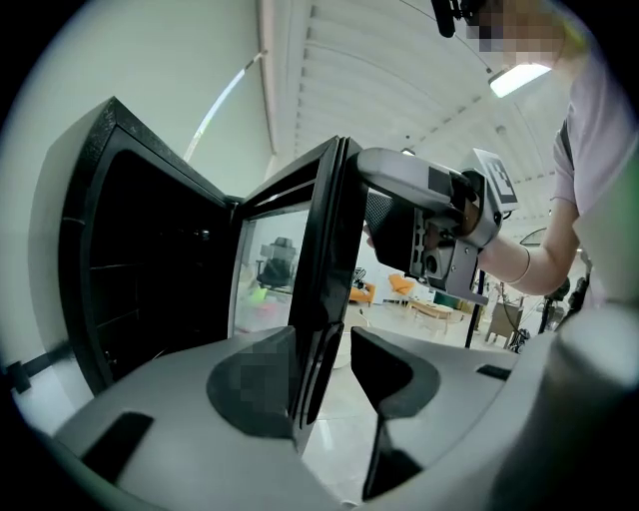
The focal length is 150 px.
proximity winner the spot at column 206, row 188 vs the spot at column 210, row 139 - The spot at column 206, row 188
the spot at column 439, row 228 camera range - 0.134 m
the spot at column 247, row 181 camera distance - 1.657 m
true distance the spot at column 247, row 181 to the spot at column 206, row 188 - 1.762 m
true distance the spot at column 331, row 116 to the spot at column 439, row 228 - 2.483 m
